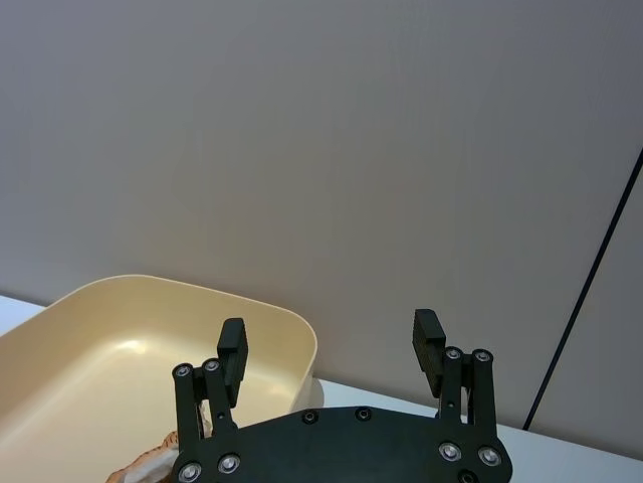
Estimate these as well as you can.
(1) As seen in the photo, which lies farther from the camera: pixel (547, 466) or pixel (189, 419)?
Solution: Pixel (547, 466).
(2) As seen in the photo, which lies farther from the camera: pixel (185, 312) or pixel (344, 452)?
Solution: Pixel (185, 312).
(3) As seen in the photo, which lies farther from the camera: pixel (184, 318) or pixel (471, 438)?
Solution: Pixel (184, 318).
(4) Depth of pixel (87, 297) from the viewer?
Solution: Roughly 38.1 cm.
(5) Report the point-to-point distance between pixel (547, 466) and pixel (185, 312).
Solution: Roughly 35.5 cm.
